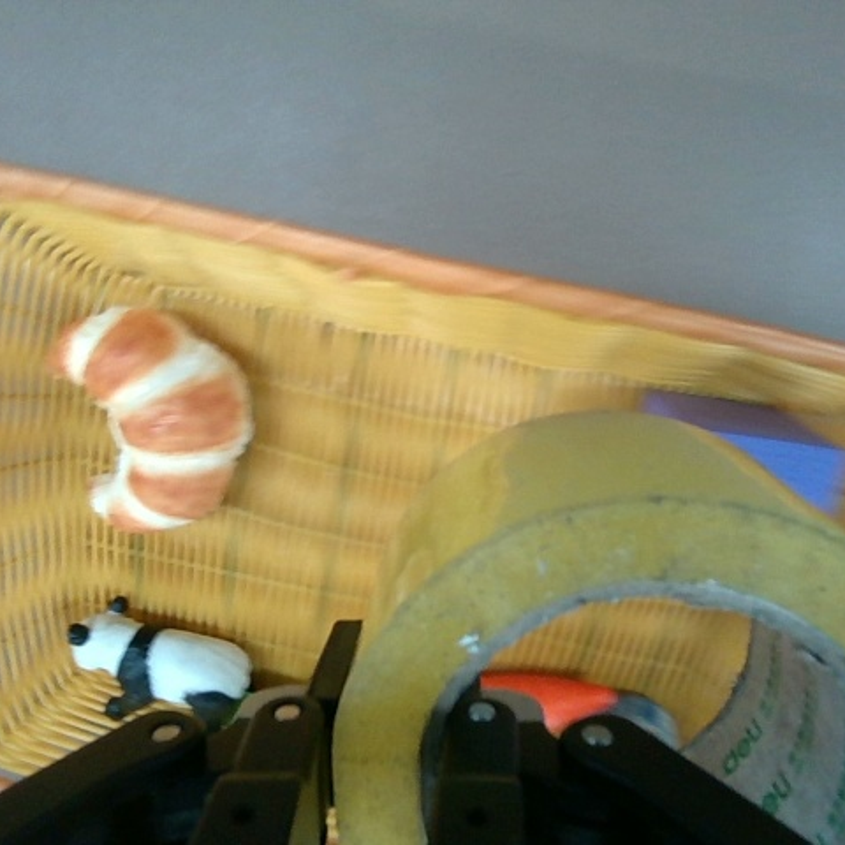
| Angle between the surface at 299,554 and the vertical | 90° |
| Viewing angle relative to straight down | 15° |
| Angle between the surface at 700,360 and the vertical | 27° |
